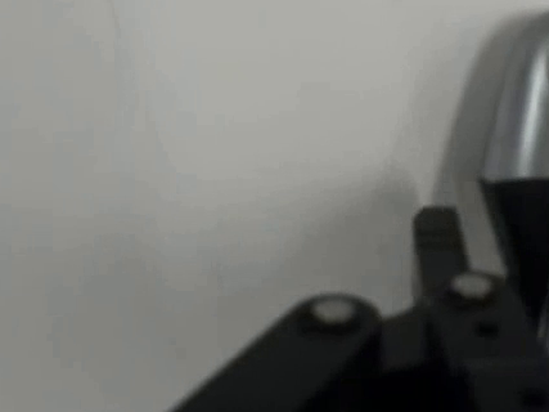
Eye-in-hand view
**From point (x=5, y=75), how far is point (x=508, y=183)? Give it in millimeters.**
93 mm

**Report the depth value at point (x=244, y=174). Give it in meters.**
0.183 m

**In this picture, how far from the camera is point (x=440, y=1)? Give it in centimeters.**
18.1 cm

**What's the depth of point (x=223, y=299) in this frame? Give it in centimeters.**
18.6 cm

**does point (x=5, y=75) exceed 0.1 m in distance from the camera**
yes

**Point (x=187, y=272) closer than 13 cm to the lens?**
no

